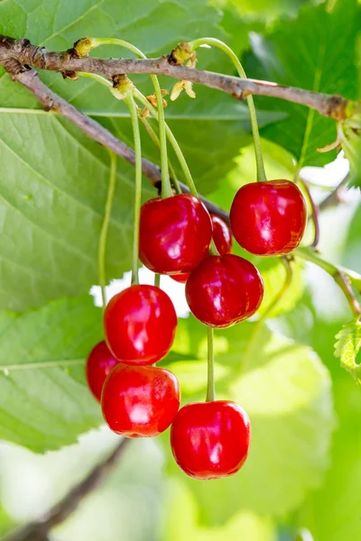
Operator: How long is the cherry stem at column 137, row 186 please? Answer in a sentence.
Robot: I make the cherry stem at column 137, row 186 about 4.8 cm.
